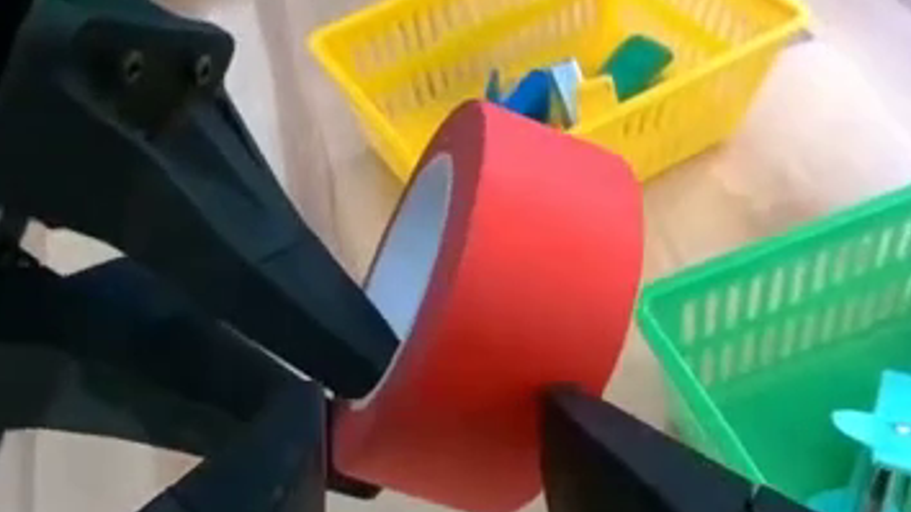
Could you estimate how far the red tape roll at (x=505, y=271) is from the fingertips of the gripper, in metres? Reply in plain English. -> The gap between the jaw tips and the red tape roll at (x=505, y=271) is about 0.021 metres.
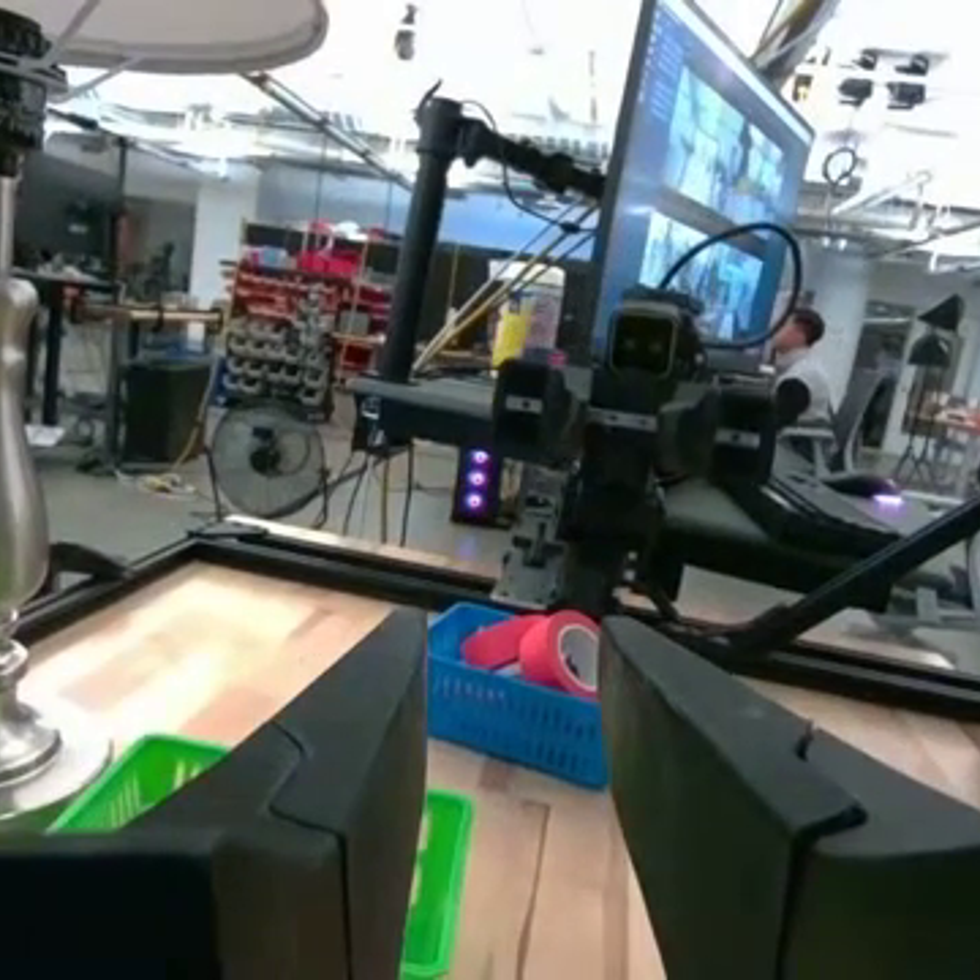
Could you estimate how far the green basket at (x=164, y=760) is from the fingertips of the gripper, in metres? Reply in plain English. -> The gap between the jaw tips and the green basket at (x=164, y=760) is about 0.305 metres.
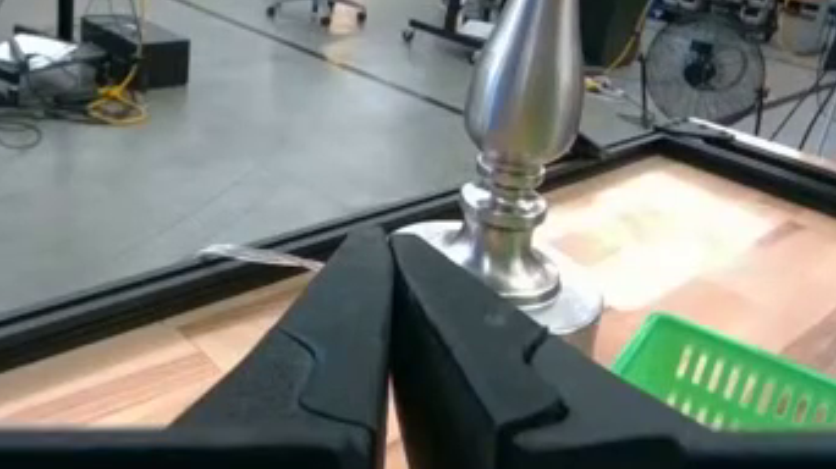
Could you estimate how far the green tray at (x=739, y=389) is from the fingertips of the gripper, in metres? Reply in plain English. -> The gap between the jaw tips and the green tray at (x=739, y=389) is about 0.321 metres.
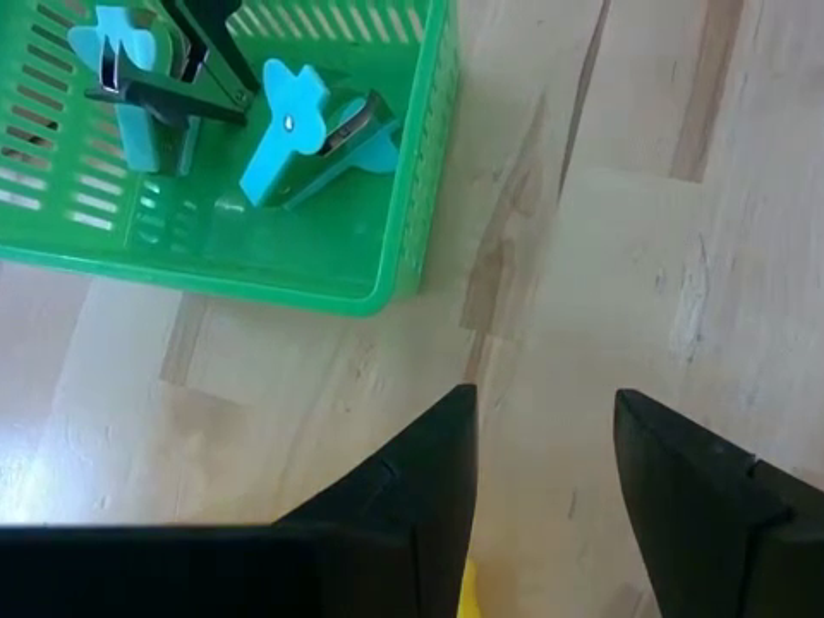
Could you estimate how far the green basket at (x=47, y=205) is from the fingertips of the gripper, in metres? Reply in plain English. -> The gap between the jaw tips and the green basket at (x=47, y=205) is about 0.193 metres.
